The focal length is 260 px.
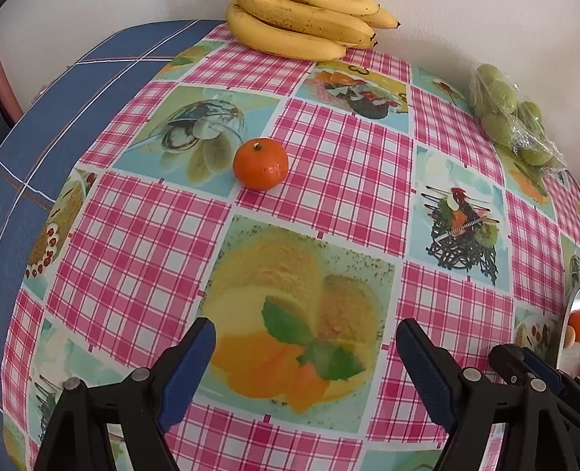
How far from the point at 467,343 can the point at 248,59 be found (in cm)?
35.9

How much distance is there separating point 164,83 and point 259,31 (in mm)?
126

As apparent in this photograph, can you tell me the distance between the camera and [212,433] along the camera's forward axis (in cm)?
11.3

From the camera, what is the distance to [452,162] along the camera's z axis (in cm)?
21.3

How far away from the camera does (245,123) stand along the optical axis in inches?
8.13

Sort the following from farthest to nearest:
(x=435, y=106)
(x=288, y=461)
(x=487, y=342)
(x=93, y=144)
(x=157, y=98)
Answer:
(x=435, y=106)
(x=157, y=98)
(x=93, y=144)
(x=487, y=342)
(x=288, y=461)

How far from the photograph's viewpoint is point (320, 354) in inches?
5.50

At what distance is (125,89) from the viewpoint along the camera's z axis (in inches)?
8.99

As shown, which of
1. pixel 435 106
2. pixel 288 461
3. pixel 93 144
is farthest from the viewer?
pixel 435 106

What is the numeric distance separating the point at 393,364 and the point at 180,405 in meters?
0.127

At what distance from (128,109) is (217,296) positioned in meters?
0.218

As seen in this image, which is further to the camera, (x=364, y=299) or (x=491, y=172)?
(x=491, y=172)

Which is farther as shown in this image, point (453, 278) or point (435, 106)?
point (435, 106)

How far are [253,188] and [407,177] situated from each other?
5.00 inches

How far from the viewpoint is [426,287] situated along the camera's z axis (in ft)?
0.532

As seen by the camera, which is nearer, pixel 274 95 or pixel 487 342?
pixel 487 342

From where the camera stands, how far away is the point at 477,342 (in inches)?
5.79

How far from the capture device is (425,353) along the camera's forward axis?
0.254 feet

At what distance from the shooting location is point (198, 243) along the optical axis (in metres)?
0.161

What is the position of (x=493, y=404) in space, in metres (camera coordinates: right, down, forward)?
(0.059, 0.048, 0.046)

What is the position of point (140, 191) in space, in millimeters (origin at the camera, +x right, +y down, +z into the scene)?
(-112, -34, 172)

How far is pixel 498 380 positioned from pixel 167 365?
228 millimetres

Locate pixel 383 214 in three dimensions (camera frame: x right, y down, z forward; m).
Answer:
(0.068, -0.016, 0.182)
